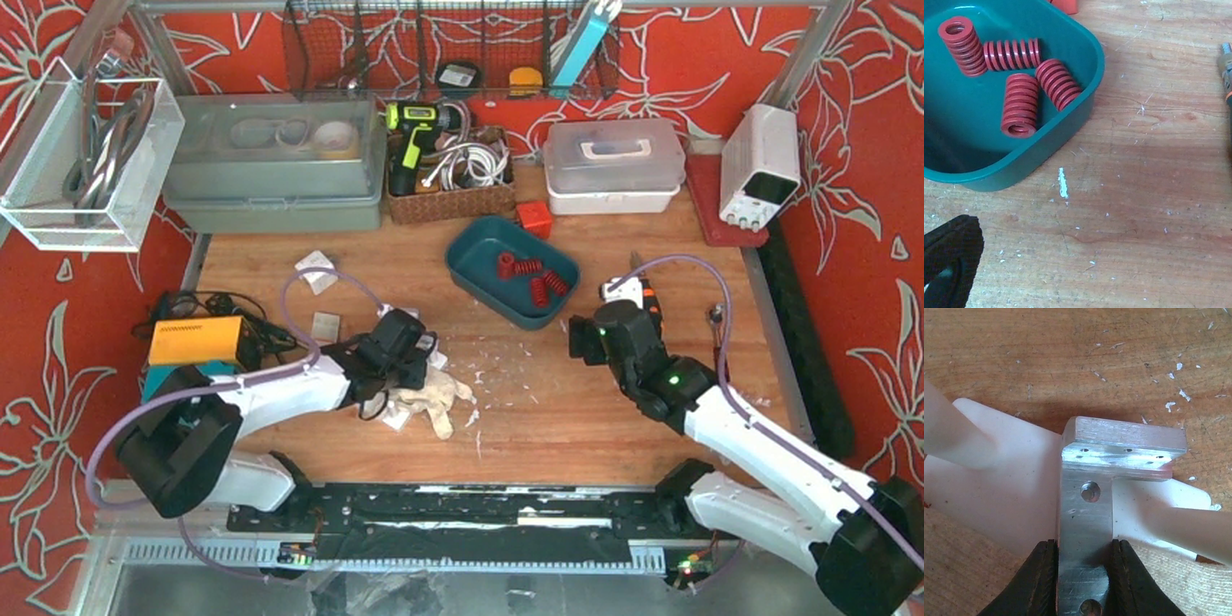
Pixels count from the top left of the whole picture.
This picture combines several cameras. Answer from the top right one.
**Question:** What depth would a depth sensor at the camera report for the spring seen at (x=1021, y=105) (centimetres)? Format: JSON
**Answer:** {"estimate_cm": 24.5}

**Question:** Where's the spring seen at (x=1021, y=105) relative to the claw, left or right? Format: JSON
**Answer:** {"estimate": "left"}

